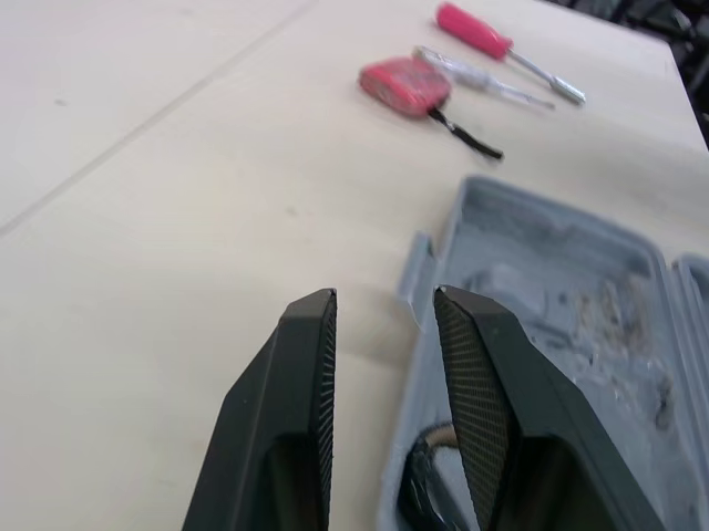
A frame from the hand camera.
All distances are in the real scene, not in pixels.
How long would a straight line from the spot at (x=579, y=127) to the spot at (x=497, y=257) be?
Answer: 20.9 centimetres.
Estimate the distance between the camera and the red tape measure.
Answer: 32.2 centimetres.
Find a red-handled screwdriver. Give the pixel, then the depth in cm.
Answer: (x=473, y=30), 43.2 centimetres
